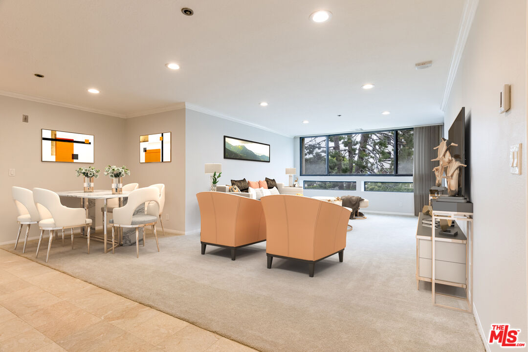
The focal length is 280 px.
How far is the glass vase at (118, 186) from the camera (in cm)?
450.8
